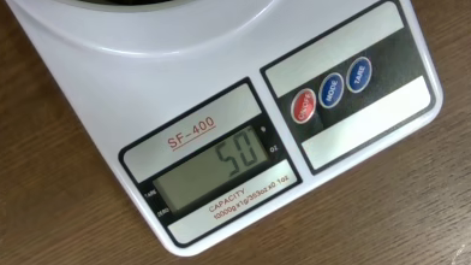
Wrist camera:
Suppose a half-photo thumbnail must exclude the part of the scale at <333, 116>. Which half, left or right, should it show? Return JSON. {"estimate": "left"}
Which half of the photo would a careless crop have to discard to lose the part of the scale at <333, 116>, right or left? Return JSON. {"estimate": "right"}
